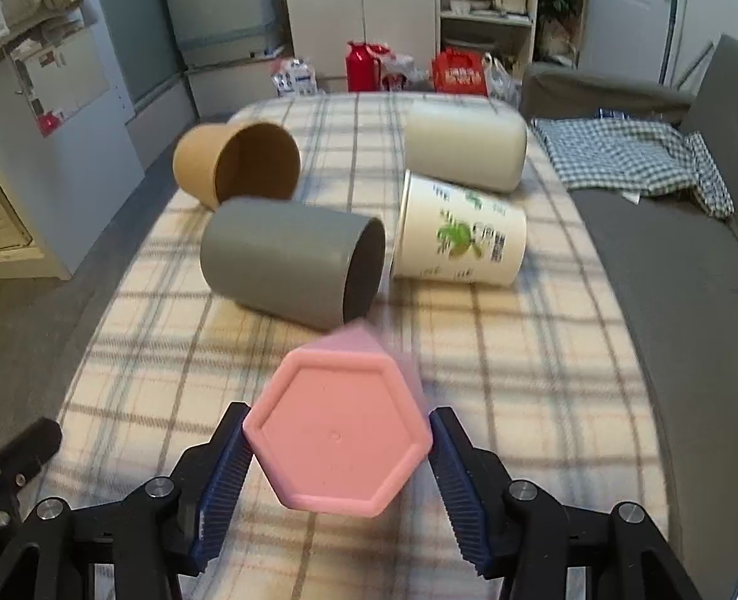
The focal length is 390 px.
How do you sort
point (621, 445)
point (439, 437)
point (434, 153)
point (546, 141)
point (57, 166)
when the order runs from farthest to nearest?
point (57, 166)
point (546, 141)
point (434, 153)
point (621, 445)
point (439, 437)

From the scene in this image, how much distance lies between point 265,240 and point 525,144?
9.03 inches

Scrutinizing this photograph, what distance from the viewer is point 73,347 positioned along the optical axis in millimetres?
864

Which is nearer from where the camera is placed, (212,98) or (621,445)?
(621,445)

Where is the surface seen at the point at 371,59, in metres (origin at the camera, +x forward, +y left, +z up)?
(1.383, -0.024, 0.982)

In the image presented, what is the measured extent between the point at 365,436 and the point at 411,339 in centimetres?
14.6

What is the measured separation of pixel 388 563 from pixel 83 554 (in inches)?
5.66

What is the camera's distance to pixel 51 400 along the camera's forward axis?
75.4 cm

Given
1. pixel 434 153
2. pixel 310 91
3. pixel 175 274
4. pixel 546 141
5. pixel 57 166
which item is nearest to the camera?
pixel 175 274

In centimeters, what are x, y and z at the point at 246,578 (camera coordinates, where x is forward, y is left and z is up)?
(14.6, 5.7, -13.4)

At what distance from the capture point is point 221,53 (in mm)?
1544

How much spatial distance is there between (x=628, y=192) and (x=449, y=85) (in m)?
1.157

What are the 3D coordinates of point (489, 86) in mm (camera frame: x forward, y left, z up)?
(1566, -572, 992)

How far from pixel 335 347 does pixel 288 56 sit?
2.005m

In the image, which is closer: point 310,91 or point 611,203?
point 611,203

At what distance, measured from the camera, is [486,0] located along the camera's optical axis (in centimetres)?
151.1

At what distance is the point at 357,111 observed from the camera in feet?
1.515

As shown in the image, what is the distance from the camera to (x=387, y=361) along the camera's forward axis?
0.103 metres

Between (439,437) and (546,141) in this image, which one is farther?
(546,141)

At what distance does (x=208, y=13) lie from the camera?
4.471ft

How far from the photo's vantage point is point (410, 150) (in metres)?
0.317

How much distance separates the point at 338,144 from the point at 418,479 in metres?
0.348

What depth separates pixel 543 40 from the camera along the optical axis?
1.641m
